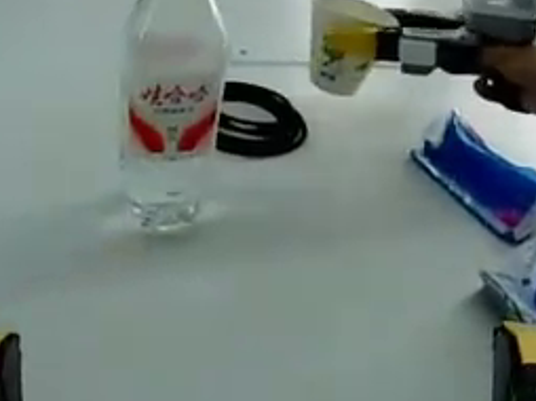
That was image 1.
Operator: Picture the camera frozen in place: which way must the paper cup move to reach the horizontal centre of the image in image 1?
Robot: left
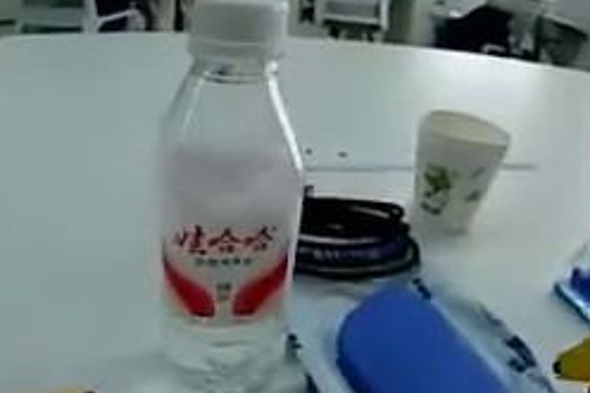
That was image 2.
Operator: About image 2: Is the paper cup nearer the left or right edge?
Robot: right
